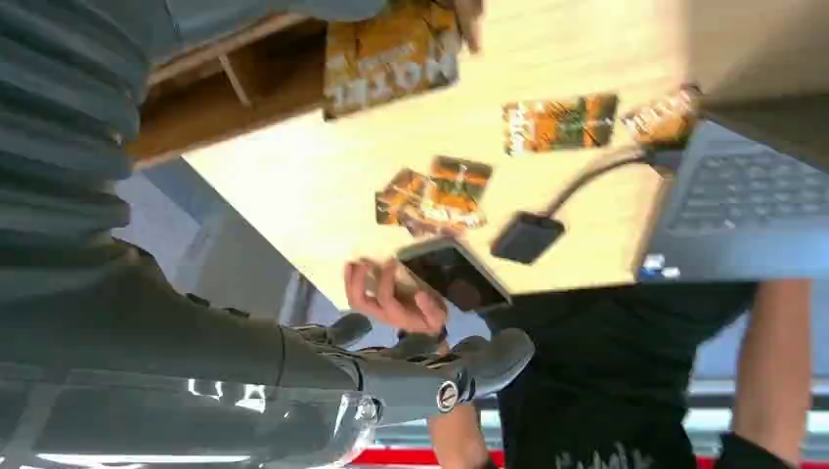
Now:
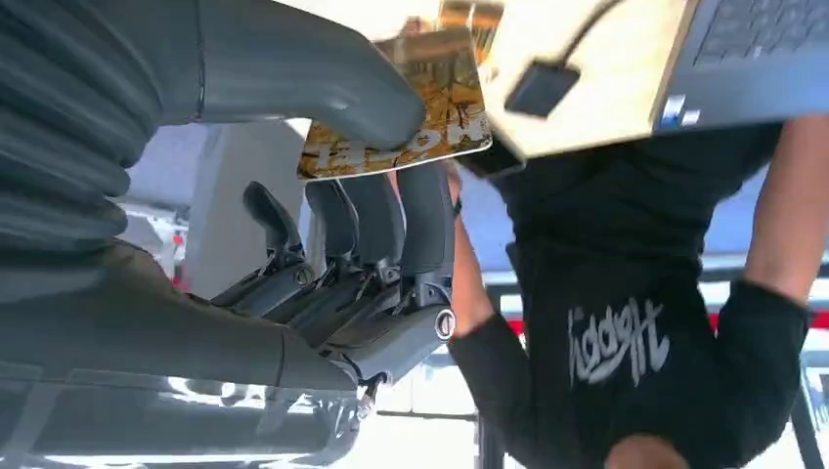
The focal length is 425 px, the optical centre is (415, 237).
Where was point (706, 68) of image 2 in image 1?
[683, 234]
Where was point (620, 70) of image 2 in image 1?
[602, 228]
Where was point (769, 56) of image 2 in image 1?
[740, 228]
